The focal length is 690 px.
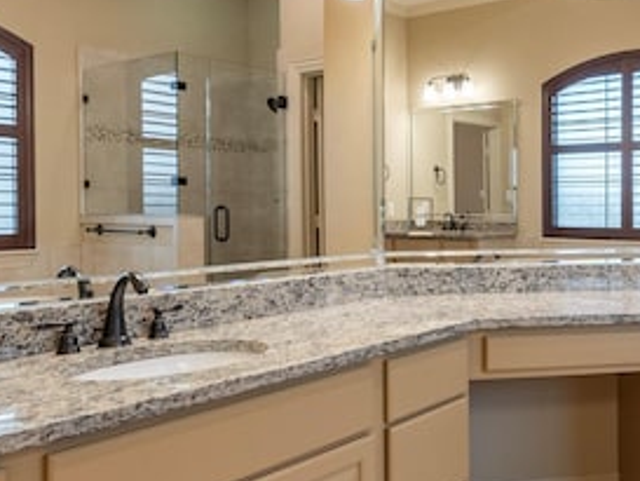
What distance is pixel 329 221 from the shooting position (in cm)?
239

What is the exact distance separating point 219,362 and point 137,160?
57 centimetres

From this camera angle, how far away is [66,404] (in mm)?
1318

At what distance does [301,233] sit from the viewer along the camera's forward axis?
232 cm

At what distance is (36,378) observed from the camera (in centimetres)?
154

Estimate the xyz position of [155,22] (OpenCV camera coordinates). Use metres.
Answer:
(-0.42, -0.59, 1.99)

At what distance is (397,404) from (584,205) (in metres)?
1.20

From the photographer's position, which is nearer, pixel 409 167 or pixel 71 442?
pixel 71 442

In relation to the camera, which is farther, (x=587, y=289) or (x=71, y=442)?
(x=587, y=289)

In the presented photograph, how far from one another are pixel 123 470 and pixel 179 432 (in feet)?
0.35

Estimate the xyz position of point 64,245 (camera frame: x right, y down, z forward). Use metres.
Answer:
(-0.58, 0.00, 1.84)

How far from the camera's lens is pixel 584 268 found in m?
2.45

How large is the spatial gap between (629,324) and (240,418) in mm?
1175

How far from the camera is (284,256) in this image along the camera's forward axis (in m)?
2.27

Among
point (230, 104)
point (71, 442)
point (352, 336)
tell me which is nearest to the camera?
point (71, 442)

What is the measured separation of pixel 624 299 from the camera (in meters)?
2.19

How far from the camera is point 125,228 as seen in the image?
193cm

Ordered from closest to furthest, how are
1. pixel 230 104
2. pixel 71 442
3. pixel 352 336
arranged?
1. pixel 71 442
2. pixel 352 336
3. pixel 230 104

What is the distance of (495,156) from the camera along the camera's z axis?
2.49 meters

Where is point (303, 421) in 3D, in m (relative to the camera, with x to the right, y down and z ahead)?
(-0.02, 0.39, 1.57)

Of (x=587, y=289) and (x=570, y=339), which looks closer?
(x=570, y=339)

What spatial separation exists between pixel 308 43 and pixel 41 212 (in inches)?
37.7

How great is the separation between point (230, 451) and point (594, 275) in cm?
156
